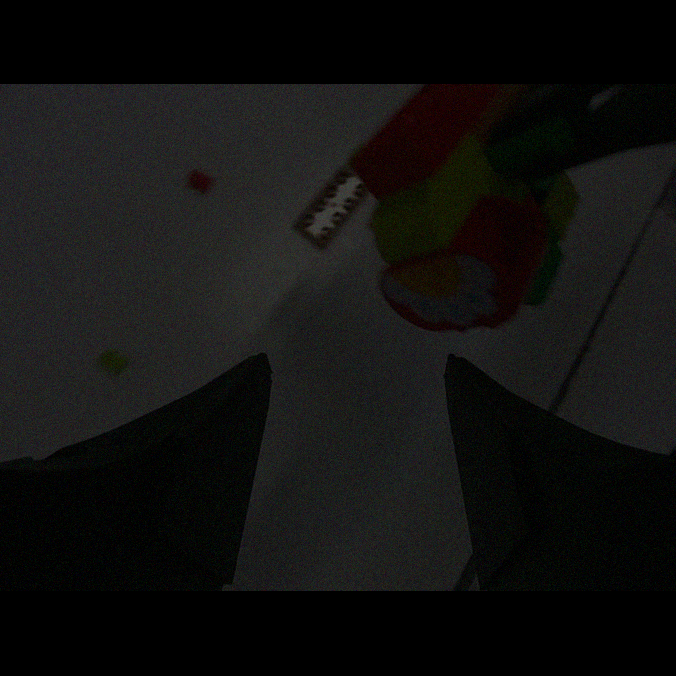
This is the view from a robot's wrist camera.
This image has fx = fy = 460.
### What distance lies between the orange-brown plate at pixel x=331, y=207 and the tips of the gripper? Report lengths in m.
0.243

